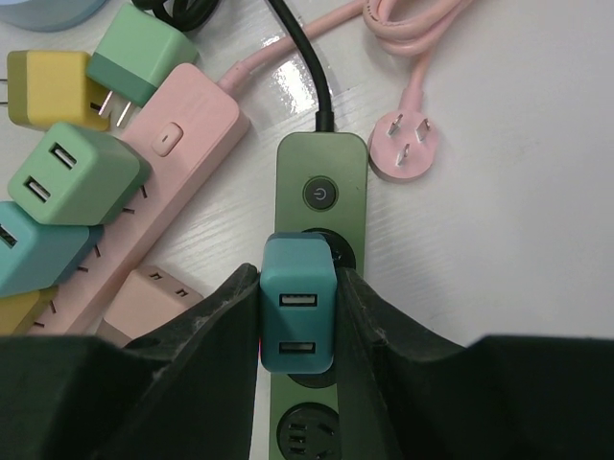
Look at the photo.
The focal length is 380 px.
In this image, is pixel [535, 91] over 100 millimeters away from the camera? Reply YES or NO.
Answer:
YES
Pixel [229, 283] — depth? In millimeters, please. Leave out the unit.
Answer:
122
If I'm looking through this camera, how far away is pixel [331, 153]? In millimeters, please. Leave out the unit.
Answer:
186
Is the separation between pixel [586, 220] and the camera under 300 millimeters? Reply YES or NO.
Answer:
YES
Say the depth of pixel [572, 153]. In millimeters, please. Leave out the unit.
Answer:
201
